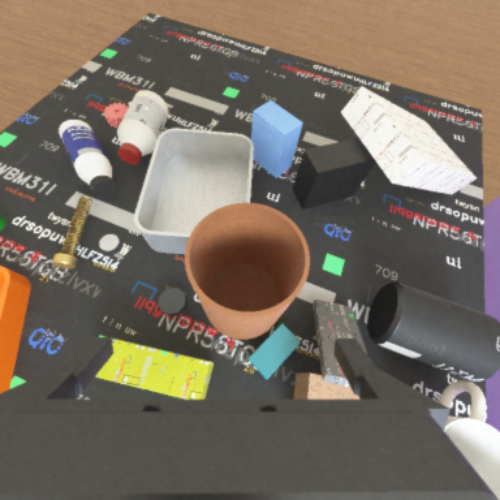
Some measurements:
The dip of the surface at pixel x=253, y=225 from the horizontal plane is 90 degrees.
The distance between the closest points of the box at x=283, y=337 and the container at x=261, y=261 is 0.6 cm.
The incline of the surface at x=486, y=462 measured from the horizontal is 86 degrees.
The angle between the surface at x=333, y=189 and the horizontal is 90 degrees.
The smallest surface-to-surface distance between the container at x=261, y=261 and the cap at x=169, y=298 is 2.0 cm.
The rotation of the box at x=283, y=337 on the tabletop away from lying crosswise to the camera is 43 degrees.
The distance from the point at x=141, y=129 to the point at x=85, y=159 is 8.8 cm.
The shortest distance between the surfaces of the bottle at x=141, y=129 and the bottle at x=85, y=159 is 1.7 cm.
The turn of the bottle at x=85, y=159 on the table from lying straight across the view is 58 degrees.
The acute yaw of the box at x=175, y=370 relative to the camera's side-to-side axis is 12 degrees.
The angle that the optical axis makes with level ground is 64 degrees.
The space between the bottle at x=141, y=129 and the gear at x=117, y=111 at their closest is 1.3 cm.
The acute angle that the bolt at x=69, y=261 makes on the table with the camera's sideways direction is 90 degrees.
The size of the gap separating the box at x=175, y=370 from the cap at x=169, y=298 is 3.9 cm.
